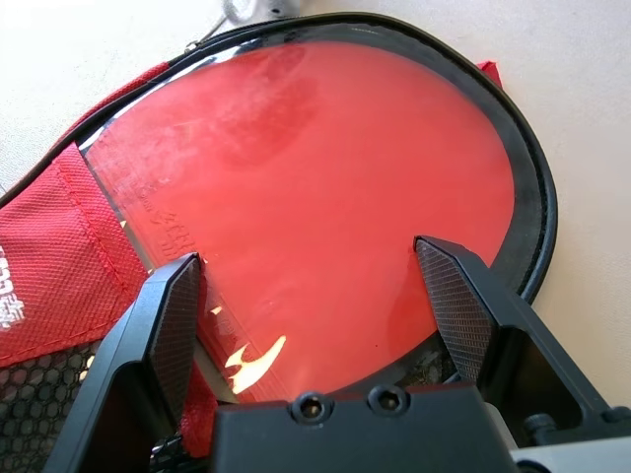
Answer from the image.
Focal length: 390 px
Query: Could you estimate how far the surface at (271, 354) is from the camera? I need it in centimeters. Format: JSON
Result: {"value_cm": 11.8}
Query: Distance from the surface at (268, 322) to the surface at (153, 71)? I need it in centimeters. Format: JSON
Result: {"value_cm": 11.7}
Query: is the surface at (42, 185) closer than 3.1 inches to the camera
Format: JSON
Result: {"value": false}
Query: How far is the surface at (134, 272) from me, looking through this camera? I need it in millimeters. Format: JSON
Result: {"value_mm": 126}
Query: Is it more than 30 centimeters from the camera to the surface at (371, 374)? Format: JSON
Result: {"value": false}
